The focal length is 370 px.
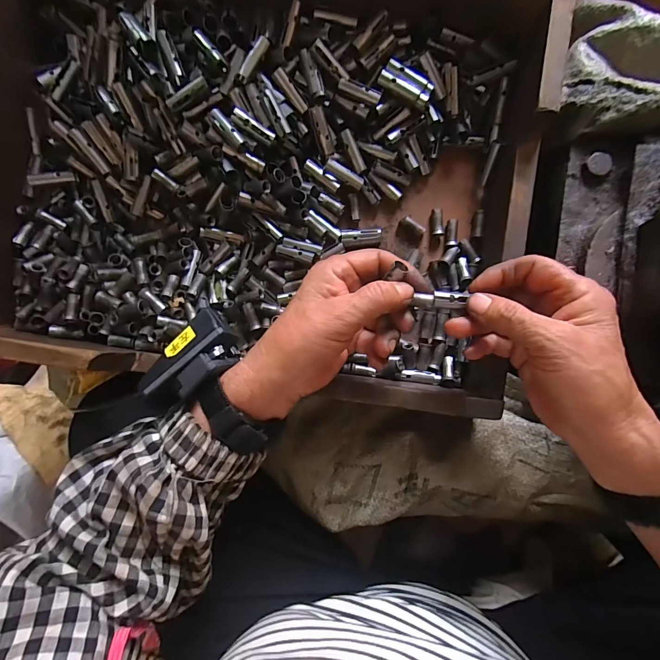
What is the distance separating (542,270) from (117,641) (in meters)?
0.35

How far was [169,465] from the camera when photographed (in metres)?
0.24

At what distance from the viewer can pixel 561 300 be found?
23.5 cm

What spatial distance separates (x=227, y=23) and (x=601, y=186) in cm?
33.1

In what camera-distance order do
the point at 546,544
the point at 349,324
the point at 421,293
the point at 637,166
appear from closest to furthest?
the point at 349,324, the point at 421,293, the point at 637,166, the point at 546,544

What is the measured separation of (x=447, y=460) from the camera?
331 millimetres

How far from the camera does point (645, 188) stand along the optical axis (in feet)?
0.94

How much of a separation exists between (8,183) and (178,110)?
162 mm

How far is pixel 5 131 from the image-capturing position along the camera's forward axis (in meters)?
0.31

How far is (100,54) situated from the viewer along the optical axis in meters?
0.31

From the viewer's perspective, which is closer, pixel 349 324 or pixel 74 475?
pixel 349 324

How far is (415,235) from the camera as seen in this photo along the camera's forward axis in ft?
1.14

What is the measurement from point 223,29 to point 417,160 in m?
0.19

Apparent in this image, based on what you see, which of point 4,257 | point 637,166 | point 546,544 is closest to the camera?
point 637,166

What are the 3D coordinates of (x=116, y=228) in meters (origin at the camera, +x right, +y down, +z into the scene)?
(-0.202, -0.096, 0.352)

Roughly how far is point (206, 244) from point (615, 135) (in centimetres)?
35.6

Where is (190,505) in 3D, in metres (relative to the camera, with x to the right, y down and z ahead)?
(-0.091, 0.115, 0.243)

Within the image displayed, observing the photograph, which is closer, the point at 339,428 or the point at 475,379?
the point at 475,379

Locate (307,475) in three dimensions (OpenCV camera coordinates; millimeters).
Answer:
(-22, 138, 353)

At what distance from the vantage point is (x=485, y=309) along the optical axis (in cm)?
24.4

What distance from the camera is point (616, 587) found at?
40.5 centimetres

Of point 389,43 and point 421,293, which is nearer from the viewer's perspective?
point 421,293

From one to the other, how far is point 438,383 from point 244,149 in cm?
26.2
